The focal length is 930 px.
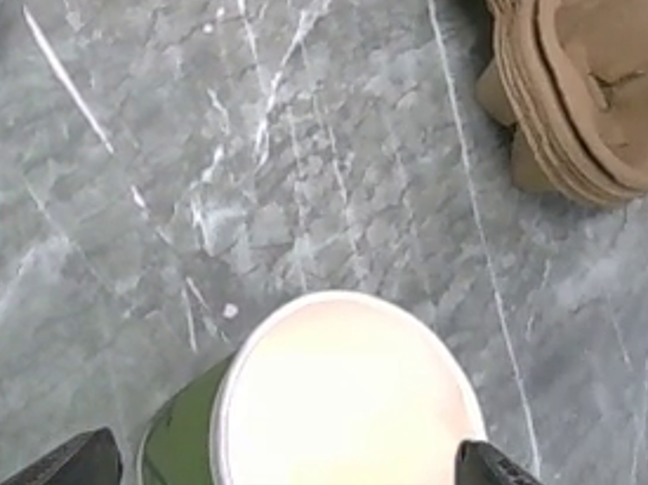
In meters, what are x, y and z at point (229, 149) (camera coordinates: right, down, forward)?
(-0.039, -0.038, 0.388)

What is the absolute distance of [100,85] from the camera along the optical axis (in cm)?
36.6

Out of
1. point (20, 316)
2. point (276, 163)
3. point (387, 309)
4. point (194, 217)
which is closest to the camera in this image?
point (387, 309)

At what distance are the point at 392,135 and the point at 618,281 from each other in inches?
5.93

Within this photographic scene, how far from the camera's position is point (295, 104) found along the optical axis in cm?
41.2

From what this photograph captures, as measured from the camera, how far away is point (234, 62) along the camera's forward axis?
0.401 metres

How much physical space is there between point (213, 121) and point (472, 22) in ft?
0.542

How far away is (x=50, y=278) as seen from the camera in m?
0.334

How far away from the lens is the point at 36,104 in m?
0.351

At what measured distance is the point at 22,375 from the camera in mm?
319

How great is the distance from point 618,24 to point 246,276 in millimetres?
224

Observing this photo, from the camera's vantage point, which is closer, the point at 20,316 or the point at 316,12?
the point at 20,316

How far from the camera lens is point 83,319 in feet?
1.102

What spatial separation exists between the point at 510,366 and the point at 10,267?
9.07 inches

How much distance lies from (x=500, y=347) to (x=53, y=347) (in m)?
0.209

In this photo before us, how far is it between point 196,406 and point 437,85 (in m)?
0.244

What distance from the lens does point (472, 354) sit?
423 millimetres

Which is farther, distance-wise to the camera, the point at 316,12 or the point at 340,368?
the point at 316,12

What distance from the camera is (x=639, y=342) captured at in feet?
1.581

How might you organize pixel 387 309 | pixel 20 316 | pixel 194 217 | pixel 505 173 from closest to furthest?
pixel 387 309
pixel 20 316
pixel 194 217
pixel 505 173

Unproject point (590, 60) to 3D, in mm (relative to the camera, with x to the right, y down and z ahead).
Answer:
(132, -89, 469)

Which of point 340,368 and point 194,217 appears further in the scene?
point 194,217

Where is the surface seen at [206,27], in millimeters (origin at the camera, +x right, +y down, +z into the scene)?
(-49, -89, 399)
